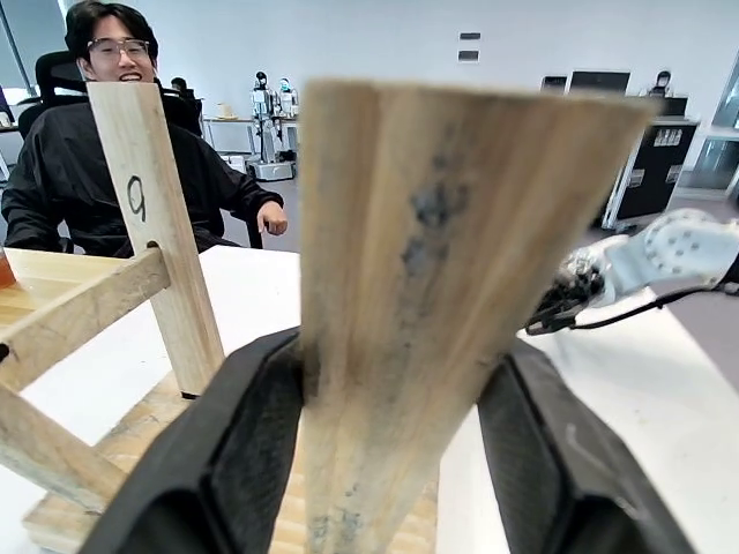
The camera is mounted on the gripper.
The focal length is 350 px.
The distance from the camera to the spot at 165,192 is 21.1cm.
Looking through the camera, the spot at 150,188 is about 21.0cm away.
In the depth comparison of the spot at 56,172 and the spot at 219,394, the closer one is the spot at 219,394.
